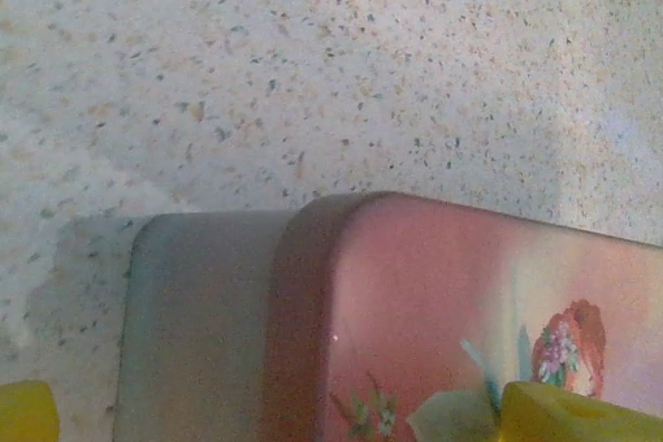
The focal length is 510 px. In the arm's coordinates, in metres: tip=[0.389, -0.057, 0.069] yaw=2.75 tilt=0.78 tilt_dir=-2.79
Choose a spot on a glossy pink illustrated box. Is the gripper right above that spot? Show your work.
Glossy pink illustrated box: pixel (300, 342)
Going straight down, the gripper lands at: (271, 410)
Gap right in the picture ≈ -0.007 m (as if seen from straight overhead; perspective puts the point's pixel right of the landing spot)
Gap up in the picture ≈ 0.017 m
Picture right, in the arm's axes = (cos(yaw), sin(yaw)) = (cos(2.75), sin(2.75)) = (-0.924, 0.382)
Picture up, in the arm's axes = (-sin(yaw), cos(yaw)) = (-0.382, -0.924)
Move = gap right × picture right + gap up × picture up = -0.007 × (-0.924, 0.382) + 0.017 × (-0.382, -0.924) = (0.000, -0.018) m
Goal = tip + move = (0.389, -0.057) + (0.000, -0.018) = (0.389, -0.075) m
Length of the move = √(0.000² + (-0.018)²) = 0.018 m
Lined up (within 0.02 m)? 0.018 < 0.02, so yes
